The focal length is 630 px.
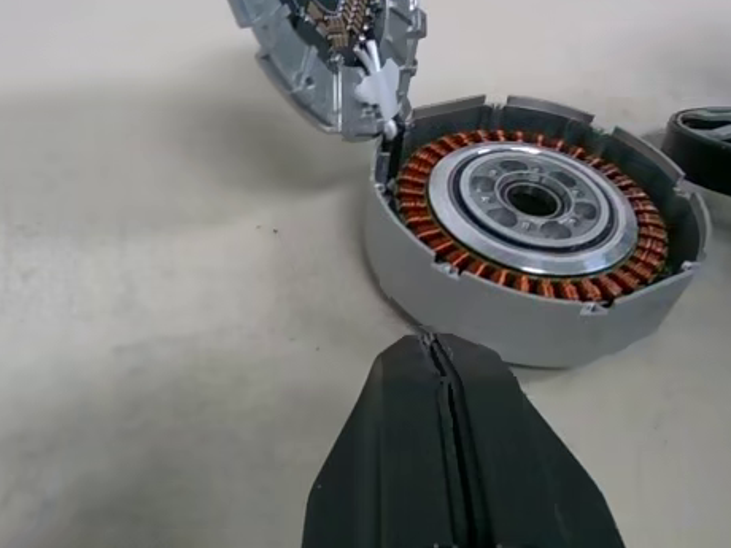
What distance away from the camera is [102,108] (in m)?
0.230

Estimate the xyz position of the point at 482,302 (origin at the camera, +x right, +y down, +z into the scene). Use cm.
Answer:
(2.9, 0.7, 15.1)

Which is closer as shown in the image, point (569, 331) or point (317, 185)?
point (569, 331)

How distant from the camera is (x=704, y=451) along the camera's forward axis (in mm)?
147

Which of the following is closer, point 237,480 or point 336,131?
point 237,480

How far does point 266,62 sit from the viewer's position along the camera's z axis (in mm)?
141

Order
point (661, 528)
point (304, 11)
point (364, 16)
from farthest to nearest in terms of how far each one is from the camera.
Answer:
point (364, 16) → point (304, 11) → point (661, 528)

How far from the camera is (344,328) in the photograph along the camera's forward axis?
0.169m

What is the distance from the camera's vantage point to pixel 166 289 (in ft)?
0.564

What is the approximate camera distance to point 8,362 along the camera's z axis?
152mm

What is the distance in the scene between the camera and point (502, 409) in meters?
0.071

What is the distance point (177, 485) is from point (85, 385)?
0.036 m

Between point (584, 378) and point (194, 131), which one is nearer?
point (584, 378)

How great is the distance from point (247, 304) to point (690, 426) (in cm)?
12.0

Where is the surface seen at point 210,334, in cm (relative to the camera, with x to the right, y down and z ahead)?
(-4.0, 1.6, 16.3)

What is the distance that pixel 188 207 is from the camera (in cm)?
19.7

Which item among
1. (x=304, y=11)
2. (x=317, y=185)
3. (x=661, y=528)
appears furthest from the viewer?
(x=317, y=185)

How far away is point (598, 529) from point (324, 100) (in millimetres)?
123

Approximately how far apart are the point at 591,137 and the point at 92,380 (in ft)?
0.534

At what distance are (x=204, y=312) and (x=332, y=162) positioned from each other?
0.079m

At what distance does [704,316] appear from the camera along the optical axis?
18.1 centimetres

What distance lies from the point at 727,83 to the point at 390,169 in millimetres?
202

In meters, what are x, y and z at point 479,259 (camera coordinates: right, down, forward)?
(0.030, -0.004, 0.162)
